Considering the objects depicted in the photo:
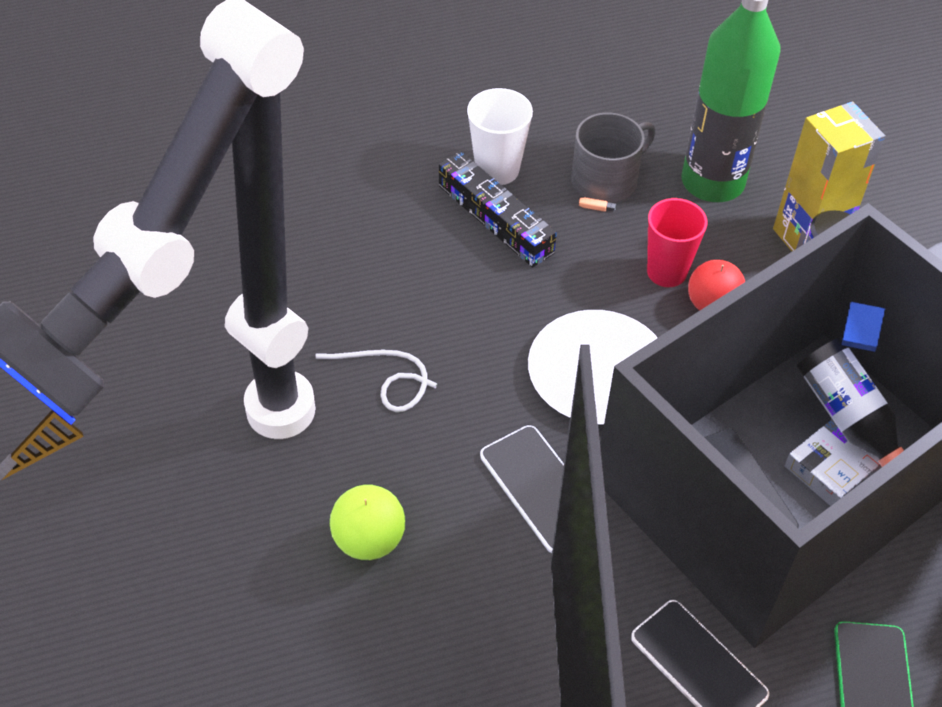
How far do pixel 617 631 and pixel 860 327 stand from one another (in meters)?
0.687

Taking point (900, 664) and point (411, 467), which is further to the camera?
point (411, 467)

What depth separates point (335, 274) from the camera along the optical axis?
1684 millimetres

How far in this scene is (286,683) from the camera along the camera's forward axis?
1350 mm

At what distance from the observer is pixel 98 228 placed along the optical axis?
1176 mm

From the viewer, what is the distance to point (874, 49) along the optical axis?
196.8cm

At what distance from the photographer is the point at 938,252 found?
170.0 centimetres

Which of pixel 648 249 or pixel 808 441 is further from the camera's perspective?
pixel 648 249

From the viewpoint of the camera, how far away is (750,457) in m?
1.513

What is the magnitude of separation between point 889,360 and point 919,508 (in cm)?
19.8

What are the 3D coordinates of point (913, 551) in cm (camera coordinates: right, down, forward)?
(49.1, 22.0, 145.4)

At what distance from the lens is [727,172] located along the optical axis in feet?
5.666

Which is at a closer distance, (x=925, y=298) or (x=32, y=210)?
(x=925, y=298)

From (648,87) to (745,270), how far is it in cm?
36.3

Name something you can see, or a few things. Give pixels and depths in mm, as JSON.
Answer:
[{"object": "mug", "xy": [609, 144], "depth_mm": 1797}, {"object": "box", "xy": [497, 209], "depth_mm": 1698}]

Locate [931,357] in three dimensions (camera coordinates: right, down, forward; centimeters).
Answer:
(52.4, 0.4, 149.2)

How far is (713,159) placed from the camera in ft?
5.622

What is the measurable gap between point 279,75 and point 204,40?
0.071m
